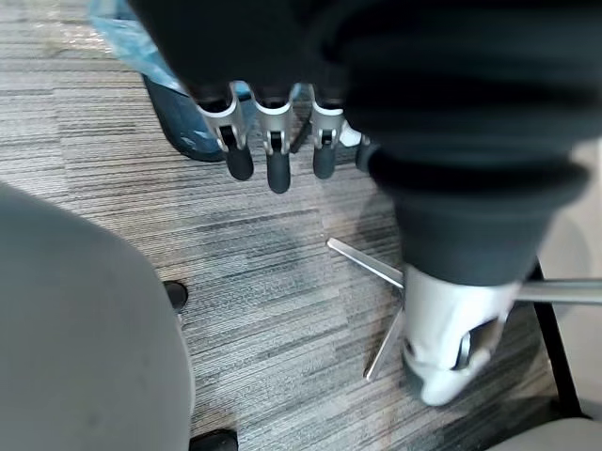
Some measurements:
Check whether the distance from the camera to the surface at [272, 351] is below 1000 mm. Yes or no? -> yes
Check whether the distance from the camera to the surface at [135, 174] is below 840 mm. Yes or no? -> yes
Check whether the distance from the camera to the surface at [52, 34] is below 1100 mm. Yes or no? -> yes
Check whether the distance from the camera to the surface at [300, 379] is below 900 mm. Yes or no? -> yes
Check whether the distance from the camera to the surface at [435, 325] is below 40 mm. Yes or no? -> no
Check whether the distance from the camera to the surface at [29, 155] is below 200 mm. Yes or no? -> no
